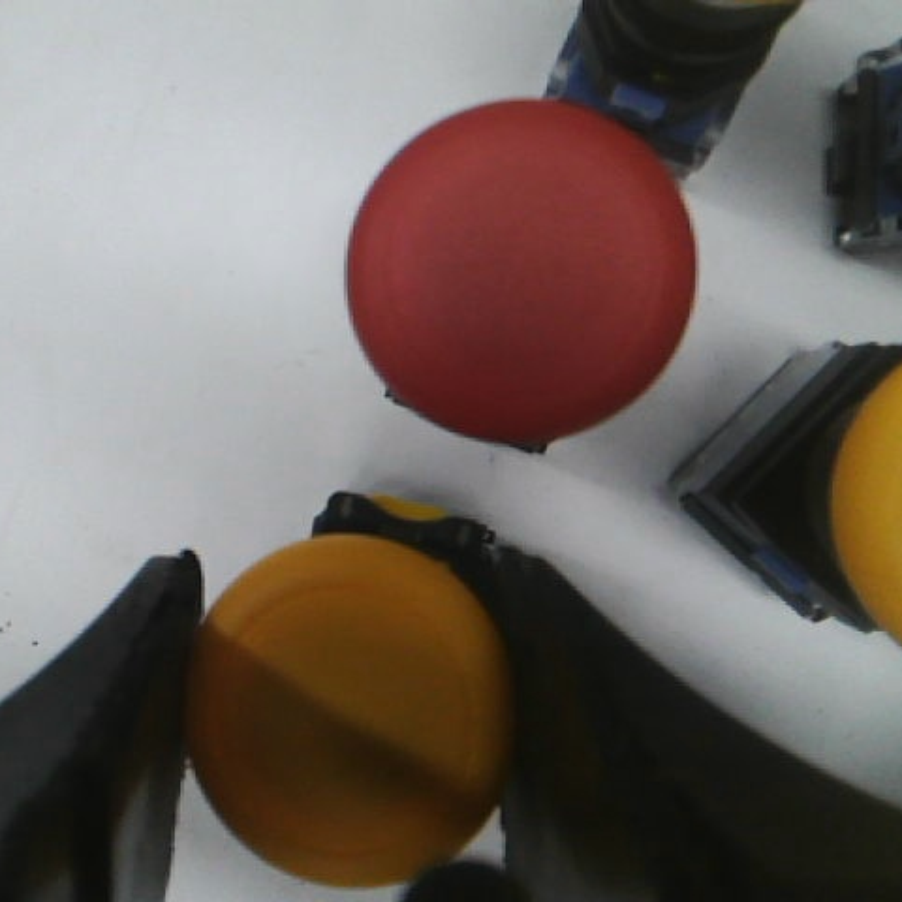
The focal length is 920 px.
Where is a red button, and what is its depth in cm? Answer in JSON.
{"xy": [521, 248], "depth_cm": 10.1}
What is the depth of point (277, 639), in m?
0.10
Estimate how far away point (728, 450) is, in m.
0.15
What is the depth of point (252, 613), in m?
0.10
